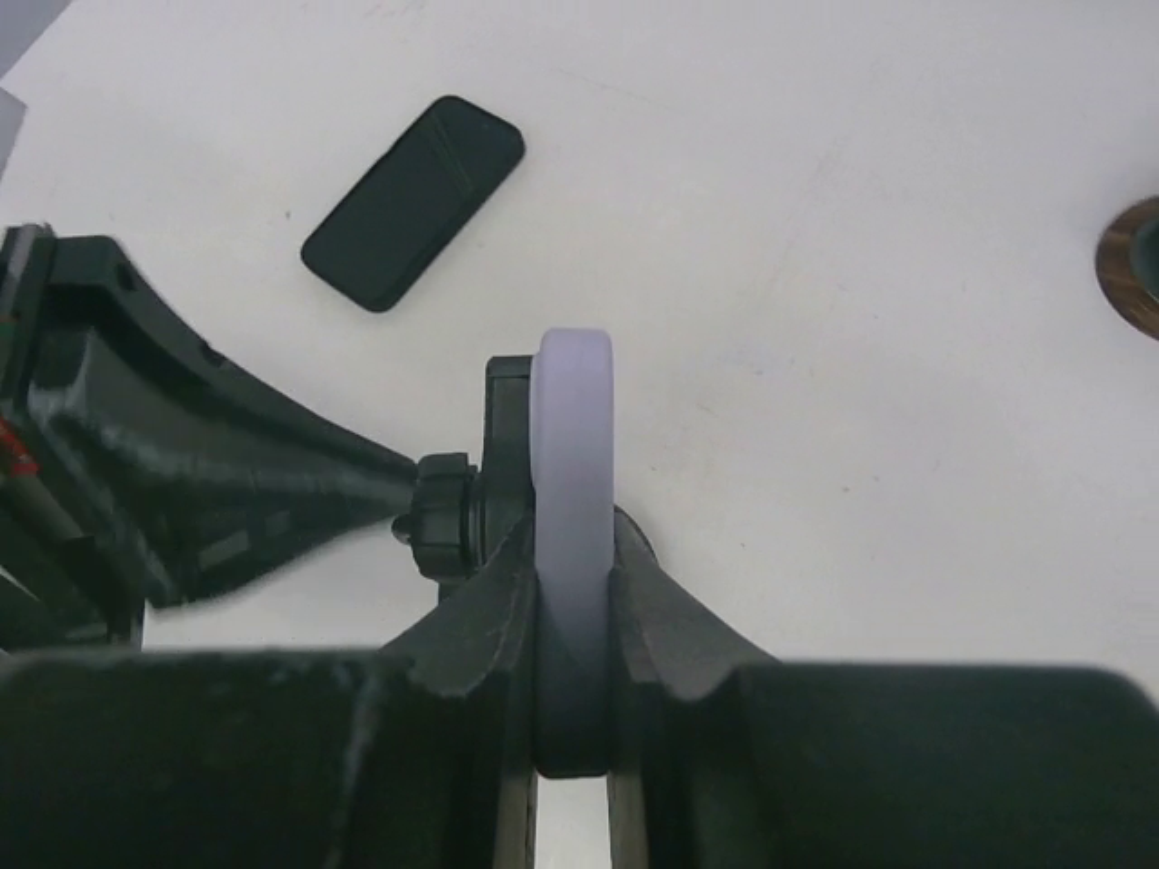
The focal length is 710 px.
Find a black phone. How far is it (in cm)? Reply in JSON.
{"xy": [417, 198], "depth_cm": 44.0}
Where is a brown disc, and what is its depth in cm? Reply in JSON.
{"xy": [1125, 290], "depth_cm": 37.1}
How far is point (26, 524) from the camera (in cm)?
16.6
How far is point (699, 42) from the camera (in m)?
0.47
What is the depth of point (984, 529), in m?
0.35
